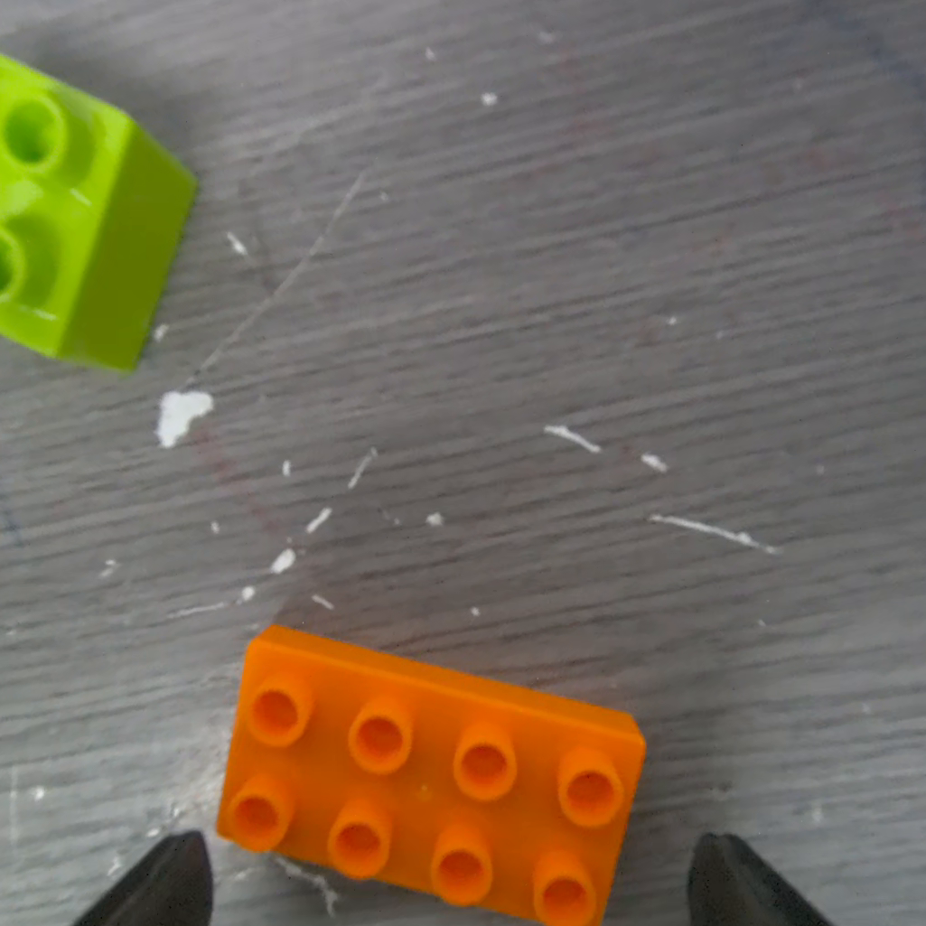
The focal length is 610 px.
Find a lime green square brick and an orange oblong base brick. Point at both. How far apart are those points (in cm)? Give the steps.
Lime green square brick: pixel (20, 206), depth ~ 7.8 cm
Orange oblong base brick: pixel (453, 786), depth ~ 8.9 cm
Difference across the image ~ 9.3 cm
Depth difference = 8.9 - 7.8 = 1.1 cm
Total distance = sqrt(difference across the image**2 + depth difference**2) = sqrt(9.3**2 + 1.1**2) = 9.4 cm
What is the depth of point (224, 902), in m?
0.107
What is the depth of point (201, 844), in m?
0.094
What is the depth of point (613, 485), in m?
0.095
